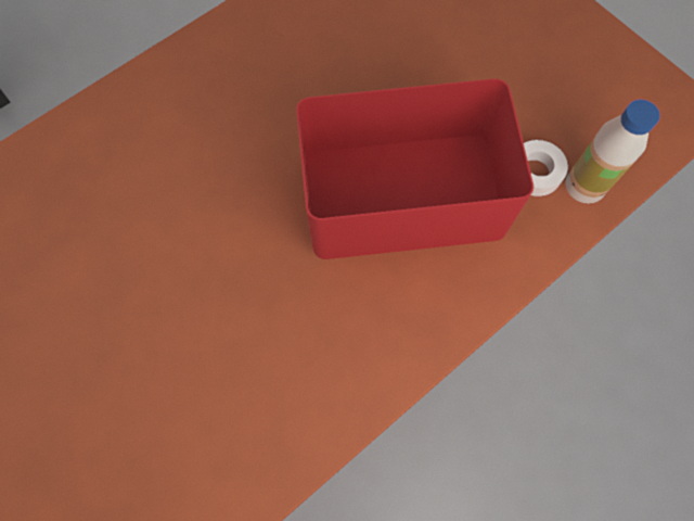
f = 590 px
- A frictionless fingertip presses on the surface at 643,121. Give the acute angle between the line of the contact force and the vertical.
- roughly 2°
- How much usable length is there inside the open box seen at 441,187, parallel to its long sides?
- roughly 8.3 inches
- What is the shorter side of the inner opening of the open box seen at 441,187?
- roughly 5.2 inches
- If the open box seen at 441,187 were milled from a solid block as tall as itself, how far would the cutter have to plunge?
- roughly 4.0 inches
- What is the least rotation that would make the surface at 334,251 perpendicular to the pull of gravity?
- roughly 90°
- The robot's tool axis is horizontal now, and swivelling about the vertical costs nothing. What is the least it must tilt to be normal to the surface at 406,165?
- roughly 90°
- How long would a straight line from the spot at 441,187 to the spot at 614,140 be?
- roughly 7.3 inches
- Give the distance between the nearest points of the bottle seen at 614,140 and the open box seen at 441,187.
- roughly 3.0 inches
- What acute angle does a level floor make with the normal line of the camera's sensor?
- roughly 70°
